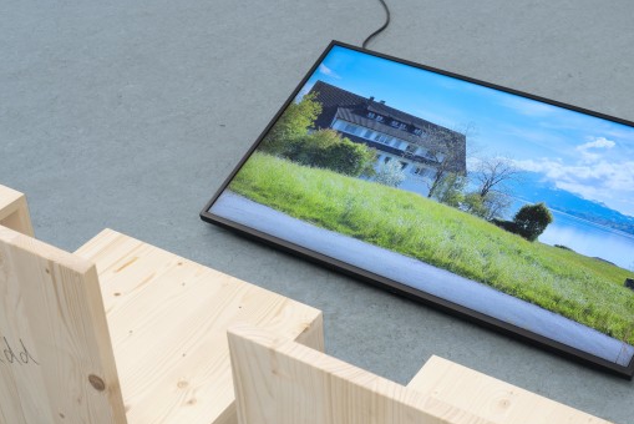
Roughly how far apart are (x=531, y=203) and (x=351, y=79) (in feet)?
2.08

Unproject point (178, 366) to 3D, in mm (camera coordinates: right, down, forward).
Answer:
(-221, 247, 1744)

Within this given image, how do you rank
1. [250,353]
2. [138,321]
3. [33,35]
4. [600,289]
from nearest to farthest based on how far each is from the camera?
1. [250,353]
2. [138,321]
3. [600,289]
4. [33,35]

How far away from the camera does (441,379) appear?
5.85 ft

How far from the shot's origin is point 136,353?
1.78 meters

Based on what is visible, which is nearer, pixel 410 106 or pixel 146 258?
pixel 146 258

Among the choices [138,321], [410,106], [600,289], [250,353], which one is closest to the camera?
[250,353]

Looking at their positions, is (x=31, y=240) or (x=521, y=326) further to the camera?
(x=521, y=326)

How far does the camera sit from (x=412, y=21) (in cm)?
359

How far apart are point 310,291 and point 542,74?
1190 mm

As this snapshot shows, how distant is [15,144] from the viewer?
3.10 m

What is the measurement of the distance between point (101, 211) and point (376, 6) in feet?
4.32

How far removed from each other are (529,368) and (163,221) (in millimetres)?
1029

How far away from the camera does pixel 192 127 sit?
314 cm

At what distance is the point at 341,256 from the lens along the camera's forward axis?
2.62m

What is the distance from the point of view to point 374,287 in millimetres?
2594

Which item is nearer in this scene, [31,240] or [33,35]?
[31,240]

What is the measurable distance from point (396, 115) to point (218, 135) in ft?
1.85

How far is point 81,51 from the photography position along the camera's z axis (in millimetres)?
3479

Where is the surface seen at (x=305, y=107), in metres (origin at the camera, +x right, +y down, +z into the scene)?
(-0.03, -0.28, 2.90)

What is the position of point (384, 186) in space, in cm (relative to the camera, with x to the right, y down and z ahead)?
(17, -6, 272)

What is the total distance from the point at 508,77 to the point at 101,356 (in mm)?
2302

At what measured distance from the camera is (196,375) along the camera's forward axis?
172cm
